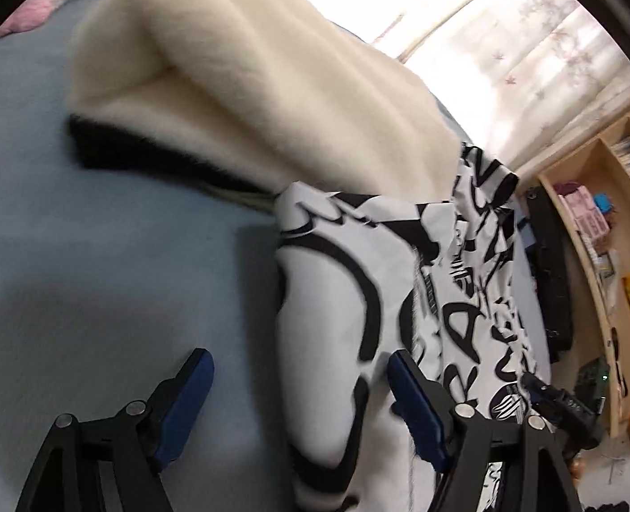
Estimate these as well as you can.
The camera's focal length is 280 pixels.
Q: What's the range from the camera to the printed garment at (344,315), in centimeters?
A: approximately 10 centimeters
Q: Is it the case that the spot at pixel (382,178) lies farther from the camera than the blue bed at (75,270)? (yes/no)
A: yes
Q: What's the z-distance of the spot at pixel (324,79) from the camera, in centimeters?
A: approximately 12 centimeters
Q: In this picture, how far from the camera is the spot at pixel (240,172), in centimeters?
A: approximately 12 centimeters
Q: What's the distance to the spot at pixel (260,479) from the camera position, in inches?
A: approximately 3 inches
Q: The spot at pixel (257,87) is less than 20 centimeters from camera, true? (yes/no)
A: yes
